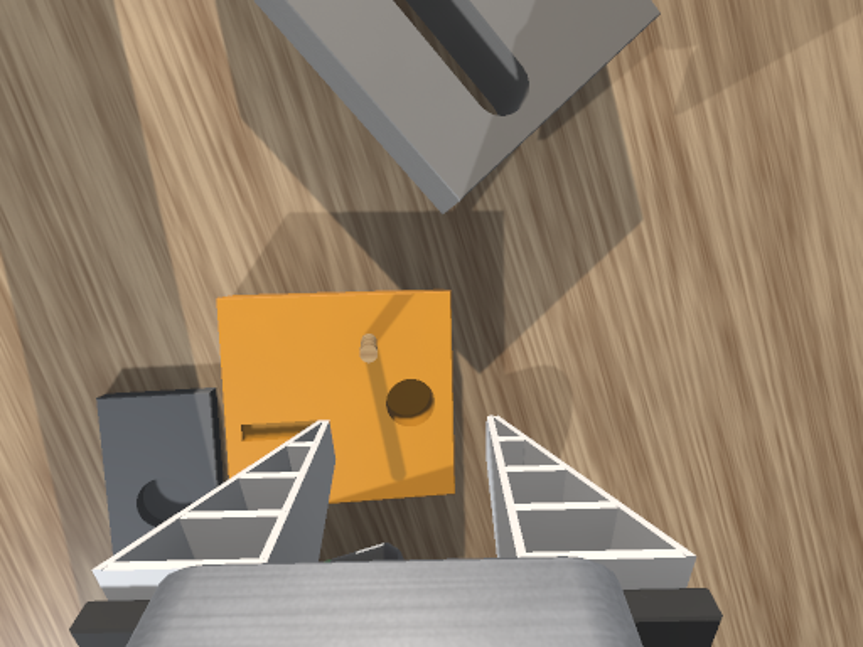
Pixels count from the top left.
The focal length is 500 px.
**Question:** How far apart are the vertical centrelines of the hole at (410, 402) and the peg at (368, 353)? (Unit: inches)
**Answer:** 1.2

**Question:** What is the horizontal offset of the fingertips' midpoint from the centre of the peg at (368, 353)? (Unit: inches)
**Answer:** 0.9

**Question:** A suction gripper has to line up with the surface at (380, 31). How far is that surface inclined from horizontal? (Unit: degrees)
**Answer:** 0

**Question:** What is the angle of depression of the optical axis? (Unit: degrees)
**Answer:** 81

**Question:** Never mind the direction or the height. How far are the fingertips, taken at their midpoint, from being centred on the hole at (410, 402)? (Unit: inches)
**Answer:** 0.3

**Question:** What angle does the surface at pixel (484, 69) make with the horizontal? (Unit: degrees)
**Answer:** 90

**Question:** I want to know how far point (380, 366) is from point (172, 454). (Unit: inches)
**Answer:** 3.8

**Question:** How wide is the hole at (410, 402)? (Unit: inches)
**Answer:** 0.8

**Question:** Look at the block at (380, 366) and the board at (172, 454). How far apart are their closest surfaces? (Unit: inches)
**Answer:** 0.4

